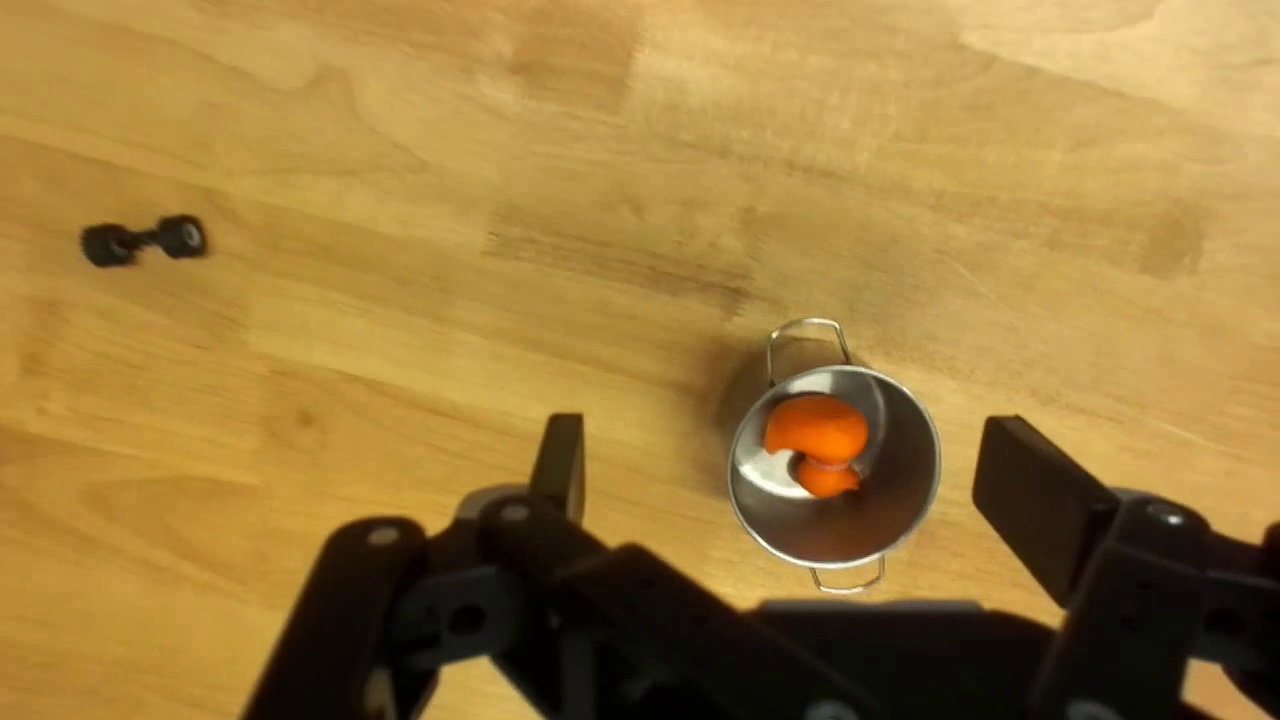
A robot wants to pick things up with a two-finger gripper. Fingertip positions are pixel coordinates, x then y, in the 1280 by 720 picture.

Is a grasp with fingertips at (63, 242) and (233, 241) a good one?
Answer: Yes

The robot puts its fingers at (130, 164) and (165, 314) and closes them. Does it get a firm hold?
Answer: No

